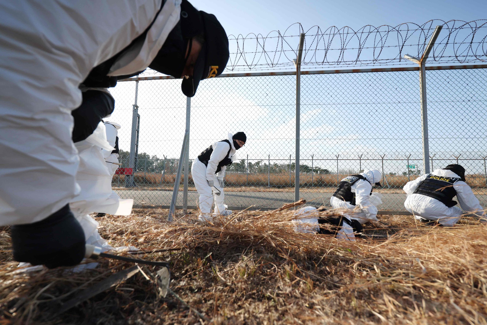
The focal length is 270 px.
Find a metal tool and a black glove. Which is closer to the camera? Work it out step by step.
Metal tool: at (98, 253), depth ≈ 56.2 cm
Black glove: at (50, 240), depth ≈ 45.2 cm
Comparison: 45.2 < 56.2
Closer to the camera: black glove
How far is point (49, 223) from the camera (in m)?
0.45
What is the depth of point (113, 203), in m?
0.73
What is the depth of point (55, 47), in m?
0.42
